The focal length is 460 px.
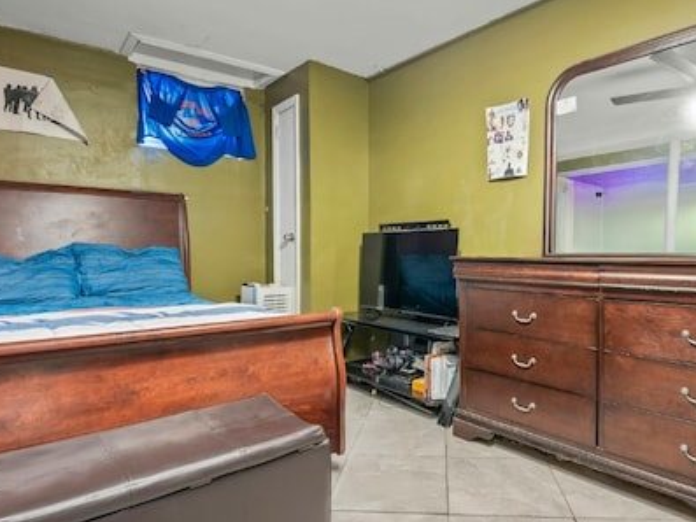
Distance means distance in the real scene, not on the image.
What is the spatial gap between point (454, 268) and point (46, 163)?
2.87 m

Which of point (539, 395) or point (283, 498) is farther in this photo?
point (539, 395)

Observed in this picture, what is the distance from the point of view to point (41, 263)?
10.0 ft

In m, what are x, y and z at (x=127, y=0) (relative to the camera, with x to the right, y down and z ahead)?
(-1.25, -1.51, 2.83)

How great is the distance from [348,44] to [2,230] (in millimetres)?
2527

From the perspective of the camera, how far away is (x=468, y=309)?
2.35 m

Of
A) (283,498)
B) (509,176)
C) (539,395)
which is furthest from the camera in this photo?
(509,176)

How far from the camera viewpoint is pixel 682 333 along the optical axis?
60.1 inches

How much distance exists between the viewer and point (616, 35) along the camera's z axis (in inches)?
84.5

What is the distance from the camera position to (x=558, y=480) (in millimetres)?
1896

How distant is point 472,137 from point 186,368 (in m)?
2.21

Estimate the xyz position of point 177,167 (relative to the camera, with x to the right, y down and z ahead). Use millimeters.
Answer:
(-1296, -738, 3794)

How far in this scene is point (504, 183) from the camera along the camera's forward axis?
2.72m

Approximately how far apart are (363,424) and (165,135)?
103 inches

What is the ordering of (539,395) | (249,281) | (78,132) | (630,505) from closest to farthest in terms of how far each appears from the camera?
(630,505), (539,395), (78,132), (249,281)

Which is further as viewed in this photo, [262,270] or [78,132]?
[262,270]

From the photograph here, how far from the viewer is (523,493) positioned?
183 centimetres

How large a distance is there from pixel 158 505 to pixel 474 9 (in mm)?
2826

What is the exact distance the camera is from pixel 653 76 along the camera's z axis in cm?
198

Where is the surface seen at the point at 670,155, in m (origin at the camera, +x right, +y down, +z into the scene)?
(1.48, -0.49, 1.90)

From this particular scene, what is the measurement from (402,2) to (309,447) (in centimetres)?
245

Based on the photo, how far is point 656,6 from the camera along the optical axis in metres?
1.99
